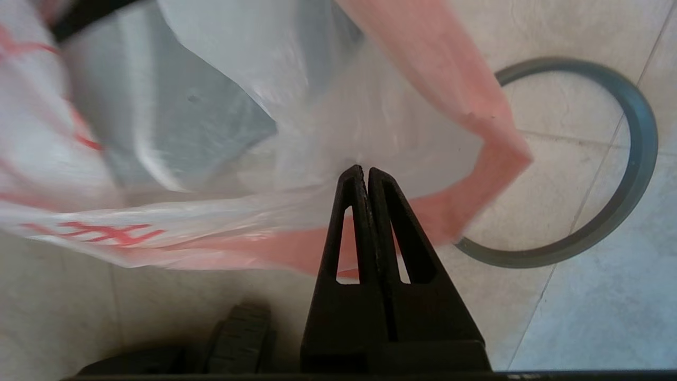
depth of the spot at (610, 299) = 467 millimetres
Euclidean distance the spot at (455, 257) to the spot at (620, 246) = 211 millimetres
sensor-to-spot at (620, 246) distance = 435 millimetres
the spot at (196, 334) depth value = 512 millimetres
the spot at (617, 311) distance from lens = 475 millimetres
